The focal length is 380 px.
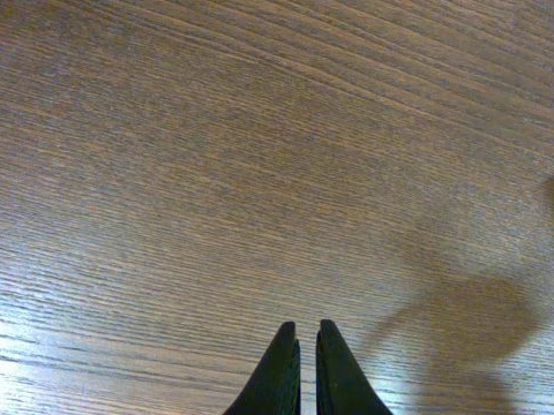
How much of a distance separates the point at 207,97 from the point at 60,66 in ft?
0.202

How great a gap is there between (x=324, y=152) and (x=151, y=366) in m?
0.135

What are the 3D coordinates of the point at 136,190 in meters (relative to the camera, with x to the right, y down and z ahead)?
(-0.063, -0.008, 0.176)

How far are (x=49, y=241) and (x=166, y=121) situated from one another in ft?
0.252

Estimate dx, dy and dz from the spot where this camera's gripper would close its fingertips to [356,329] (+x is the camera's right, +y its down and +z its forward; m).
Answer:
(0.033, 0.029, 0.096)

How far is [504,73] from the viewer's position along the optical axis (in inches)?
6.65

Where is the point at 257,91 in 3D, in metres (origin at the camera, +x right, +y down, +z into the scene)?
(-0.008, -0.052, 0.169)

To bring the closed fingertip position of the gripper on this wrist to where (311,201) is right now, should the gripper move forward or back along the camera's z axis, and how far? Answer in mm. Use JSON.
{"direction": "forward", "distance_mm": 83}

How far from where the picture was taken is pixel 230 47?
16.6cm

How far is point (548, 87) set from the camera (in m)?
0.170

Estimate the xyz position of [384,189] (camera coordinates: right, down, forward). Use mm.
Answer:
(52, -9, 178)

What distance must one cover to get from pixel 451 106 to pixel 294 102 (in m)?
0.075

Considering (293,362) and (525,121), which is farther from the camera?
(525,121)

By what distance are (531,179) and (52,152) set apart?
0.227 m

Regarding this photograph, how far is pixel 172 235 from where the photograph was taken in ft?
0.590

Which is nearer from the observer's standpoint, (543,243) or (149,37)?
(149,37)

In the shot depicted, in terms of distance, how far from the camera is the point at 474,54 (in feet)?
0.549

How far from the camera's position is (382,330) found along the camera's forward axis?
0.191m

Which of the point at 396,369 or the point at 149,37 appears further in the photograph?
the point at 396,369

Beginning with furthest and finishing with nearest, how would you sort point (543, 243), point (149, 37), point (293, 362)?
point (543, 243)
point (149, 37)
point (293, 362)

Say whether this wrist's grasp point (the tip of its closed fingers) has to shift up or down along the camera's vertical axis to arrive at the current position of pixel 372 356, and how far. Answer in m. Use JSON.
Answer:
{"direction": "down", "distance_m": 0.045}

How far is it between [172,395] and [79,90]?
152 mm

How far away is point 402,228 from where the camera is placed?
181 millimetres

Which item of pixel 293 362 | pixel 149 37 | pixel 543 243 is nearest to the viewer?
pixel 293 362

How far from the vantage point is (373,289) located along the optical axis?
187mm

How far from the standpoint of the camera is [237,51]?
0.544 ft

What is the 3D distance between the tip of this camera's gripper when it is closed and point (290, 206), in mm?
90
